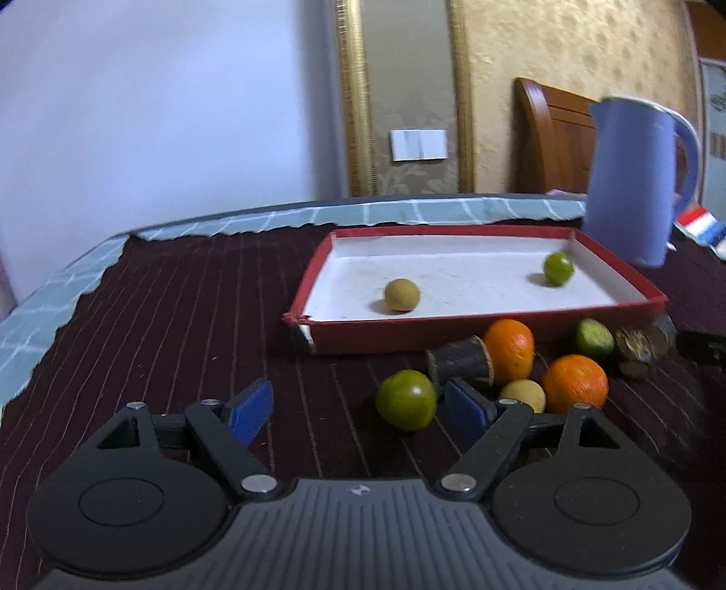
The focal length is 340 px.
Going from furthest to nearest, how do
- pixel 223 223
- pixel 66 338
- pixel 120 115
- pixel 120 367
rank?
pixel 120 115 > pixel 223 223 > pixel 66 338 > pixel 120 367

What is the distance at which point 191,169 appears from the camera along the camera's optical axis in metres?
0.829

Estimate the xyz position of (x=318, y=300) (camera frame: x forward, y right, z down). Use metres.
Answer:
(0.300, -0.036, -0.001)

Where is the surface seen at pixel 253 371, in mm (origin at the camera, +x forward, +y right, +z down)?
(237, -77, 51)

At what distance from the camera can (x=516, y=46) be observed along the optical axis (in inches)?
33.83

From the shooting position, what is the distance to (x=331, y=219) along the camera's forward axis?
56.0 centimetres

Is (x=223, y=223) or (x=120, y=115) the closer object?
(x=223, y=223)

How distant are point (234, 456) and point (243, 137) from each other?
0.956 m

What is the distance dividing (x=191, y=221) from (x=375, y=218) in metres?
0.426

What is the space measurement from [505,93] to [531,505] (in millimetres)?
1250

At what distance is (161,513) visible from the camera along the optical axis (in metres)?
0.045

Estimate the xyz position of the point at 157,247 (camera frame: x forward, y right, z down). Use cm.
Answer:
(51.6, -35.3, -9.4)

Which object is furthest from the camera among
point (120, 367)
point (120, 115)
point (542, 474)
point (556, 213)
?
point (120, 115)

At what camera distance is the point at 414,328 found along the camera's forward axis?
0.736 ft

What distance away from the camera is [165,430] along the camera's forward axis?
3.26 inches

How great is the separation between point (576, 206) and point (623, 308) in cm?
46.8

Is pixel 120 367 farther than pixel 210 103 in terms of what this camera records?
No

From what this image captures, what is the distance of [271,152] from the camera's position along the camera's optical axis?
875 mm

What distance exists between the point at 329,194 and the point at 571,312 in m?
0.861

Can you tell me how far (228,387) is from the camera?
223 mm

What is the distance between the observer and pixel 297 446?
0.179 metres

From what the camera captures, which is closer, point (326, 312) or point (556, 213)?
point (326, 312)

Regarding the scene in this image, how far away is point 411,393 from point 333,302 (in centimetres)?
15.5
